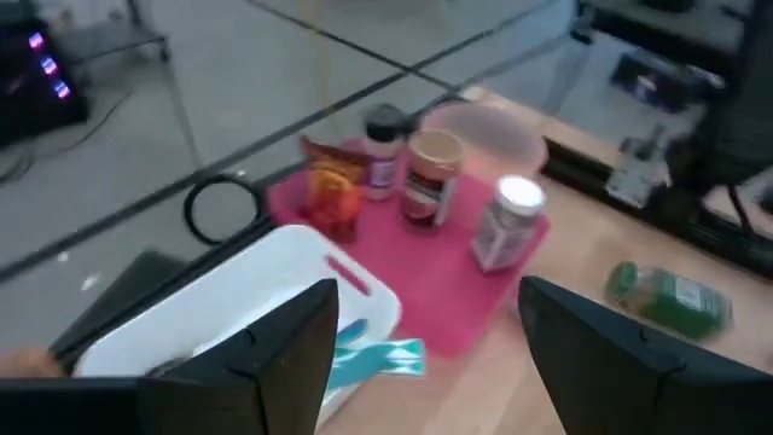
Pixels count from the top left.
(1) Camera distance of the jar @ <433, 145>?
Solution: About 414 millimetres
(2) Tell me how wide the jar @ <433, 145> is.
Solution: About 52 millimetres
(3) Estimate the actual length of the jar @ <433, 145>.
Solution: About 109 millimetres
